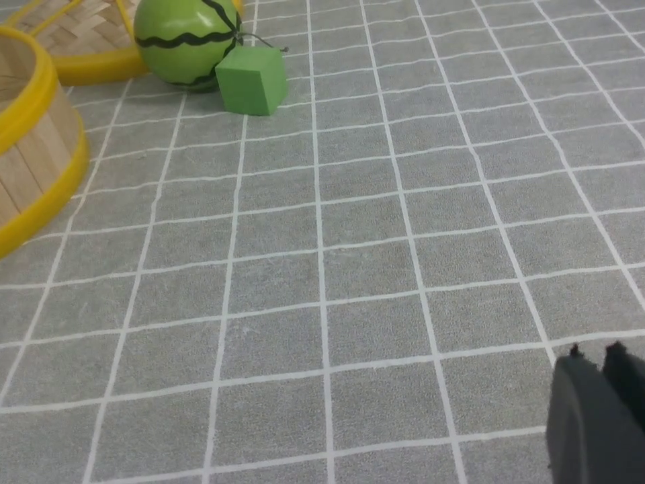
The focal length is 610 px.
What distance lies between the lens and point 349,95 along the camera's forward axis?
0.439 m

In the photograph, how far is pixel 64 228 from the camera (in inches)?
14.35

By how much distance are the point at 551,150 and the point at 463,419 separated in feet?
0.630

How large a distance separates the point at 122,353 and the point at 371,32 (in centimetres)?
34.2

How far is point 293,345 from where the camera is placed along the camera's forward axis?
27.9 centimetres

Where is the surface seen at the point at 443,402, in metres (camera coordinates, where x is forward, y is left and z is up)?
(0.246, -0.050, -0.066)

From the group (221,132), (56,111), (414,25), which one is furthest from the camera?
(414,25)

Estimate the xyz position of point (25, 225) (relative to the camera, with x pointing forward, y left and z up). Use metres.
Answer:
(0.362, 0.170, 0.009)

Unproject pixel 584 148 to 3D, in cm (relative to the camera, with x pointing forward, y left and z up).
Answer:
(35.7, -15.5, 5.5)

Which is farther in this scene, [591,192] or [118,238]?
[118,238]

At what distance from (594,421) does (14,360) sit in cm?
28.2

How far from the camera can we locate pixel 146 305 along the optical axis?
0.312 m

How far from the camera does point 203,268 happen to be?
0.326 m

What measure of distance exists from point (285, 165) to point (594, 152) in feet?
0.610

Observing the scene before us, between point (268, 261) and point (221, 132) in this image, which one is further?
point (221, 132)

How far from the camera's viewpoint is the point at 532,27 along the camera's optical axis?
479 millimetres

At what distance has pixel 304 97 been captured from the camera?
446mm

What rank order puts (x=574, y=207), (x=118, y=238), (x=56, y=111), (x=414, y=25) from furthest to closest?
(x=414, y=25) > (x=56, y=111) > (x=118, y=238) > (x=574, y=207)

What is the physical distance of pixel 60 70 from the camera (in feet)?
1.637

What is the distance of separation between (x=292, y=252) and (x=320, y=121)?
5.06 inches

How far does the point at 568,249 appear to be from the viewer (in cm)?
29.8

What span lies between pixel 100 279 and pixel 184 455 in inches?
4.84

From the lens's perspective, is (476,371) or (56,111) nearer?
(476,371)
